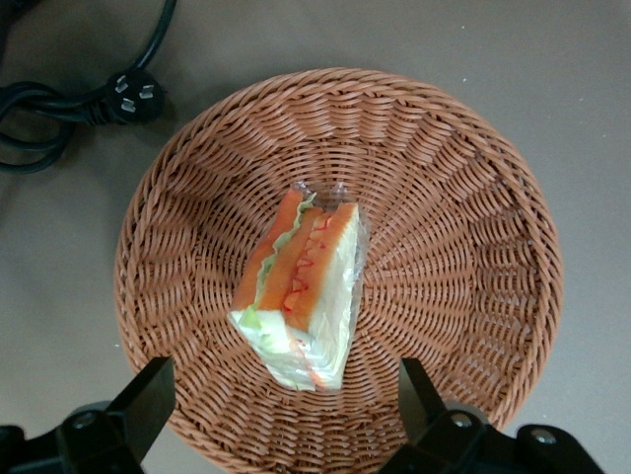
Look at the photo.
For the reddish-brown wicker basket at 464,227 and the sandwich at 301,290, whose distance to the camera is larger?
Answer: the reddish-brown wicker basket
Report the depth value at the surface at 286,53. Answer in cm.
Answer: 27.6 centimeters
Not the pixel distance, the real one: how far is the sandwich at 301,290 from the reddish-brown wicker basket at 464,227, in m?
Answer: 0.157 meters
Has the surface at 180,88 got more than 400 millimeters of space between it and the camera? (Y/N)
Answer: N
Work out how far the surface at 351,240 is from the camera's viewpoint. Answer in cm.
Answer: 23.6 centimeters
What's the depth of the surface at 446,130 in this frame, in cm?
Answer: 24.0 centimeters
